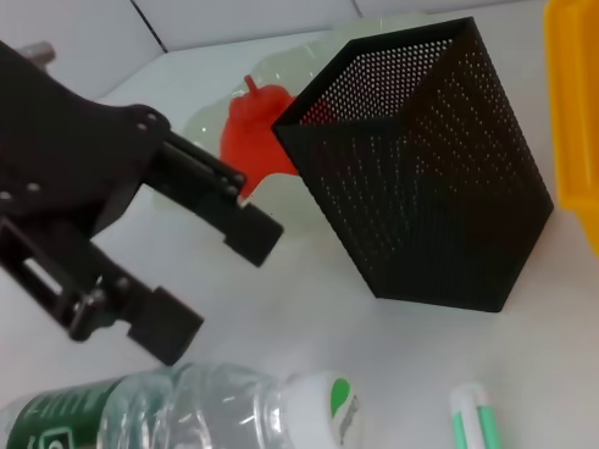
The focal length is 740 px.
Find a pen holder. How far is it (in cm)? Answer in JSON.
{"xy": [403, 140], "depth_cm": 28.6}
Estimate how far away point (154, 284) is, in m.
0.503
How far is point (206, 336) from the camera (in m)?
0.422
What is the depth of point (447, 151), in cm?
30.4
